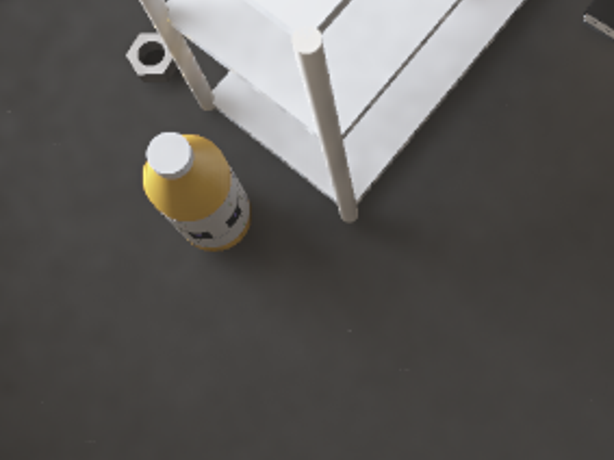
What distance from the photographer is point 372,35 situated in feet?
2.318

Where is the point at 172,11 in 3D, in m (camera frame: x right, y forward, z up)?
(-0.095, 0.725, 0.154)

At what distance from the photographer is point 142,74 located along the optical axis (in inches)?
35.54

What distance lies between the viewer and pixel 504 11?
89.1 centimetres

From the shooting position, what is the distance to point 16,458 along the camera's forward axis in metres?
0.860

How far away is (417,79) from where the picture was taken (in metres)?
0.885

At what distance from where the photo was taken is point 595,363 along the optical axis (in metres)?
0.830

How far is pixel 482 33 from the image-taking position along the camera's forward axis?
0.888 m

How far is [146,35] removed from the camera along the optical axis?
35.82 inches

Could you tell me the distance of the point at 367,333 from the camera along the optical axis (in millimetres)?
853
